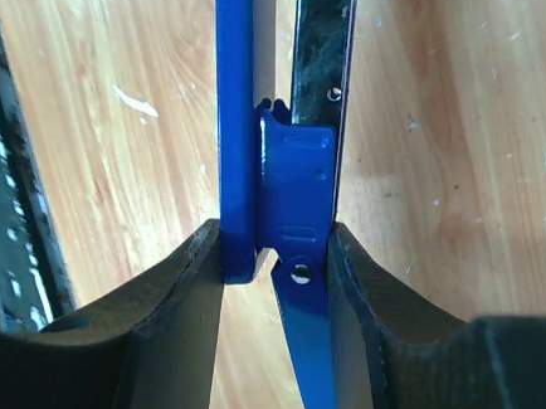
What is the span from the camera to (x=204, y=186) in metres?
0.244

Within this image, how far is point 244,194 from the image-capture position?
0.427 feet

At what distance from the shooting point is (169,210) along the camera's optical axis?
26.4 cm

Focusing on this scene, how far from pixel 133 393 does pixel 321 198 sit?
0.248 feet

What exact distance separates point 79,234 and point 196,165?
0.118 metres

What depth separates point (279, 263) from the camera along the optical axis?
0.138 meters

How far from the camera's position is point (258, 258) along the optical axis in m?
0.139

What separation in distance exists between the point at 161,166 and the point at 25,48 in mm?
130

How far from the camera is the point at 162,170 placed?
0.848 feet

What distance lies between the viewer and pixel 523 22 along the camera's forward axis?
0.146 metres

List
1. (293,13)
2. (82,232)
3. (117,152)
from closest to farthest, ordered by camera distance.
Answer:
(293,13)
(117,152)
(82,232)

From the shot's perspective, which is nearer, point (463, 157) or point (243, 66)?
point (243, 66)

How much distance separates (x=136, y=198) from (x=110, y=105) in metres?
0.053

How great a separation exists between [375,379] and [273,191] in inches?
2.92

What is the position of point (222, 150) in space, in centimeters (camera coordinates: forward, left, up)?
(12.7, 1.3, 1.4)

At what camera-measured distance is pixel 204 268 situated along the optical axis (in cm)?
11.2

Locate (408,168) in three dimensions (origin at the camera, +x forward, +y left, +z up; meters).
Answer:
(0.181, -0.051, 0.014)

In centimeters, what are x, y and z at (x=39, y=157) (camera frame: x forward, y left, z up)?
(32.2, 15.1, 3.1)

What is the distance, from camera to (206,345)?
118 millimetres

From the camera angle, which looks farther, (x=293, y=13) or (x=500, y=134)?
(x=293, y=13)

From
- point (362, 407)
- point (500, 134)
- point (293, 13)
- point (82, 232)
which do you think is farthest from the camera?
point (82, 232)

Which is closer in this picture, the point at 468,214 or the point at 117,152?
the point at 468,214

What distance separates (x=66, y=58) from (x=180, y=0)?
97 millimetres
